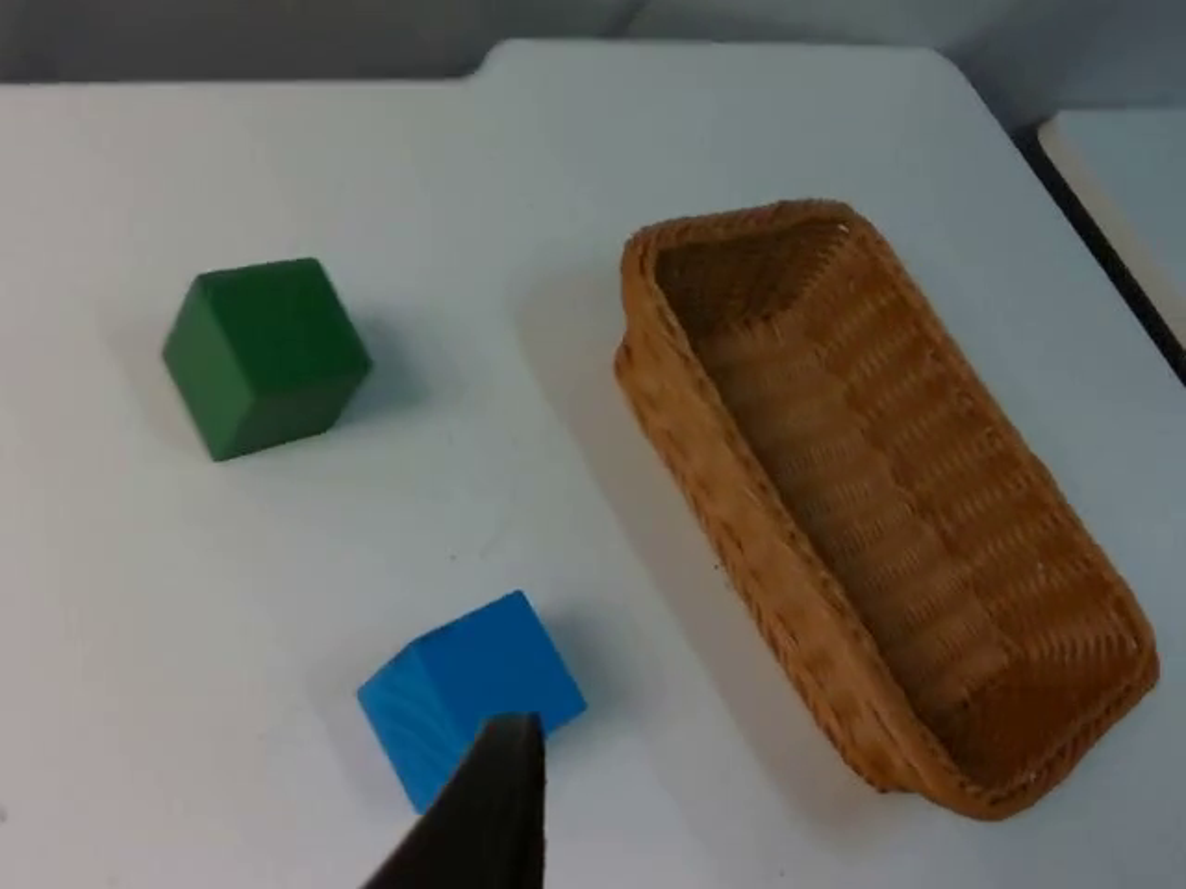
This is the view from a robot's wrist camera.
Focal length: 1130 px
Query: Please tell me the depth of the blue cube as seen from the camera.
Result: 37.0 cm
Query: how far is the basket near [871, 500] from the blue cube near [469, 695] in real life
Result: 30.4 cm
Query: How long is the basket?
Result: 29.8 cm
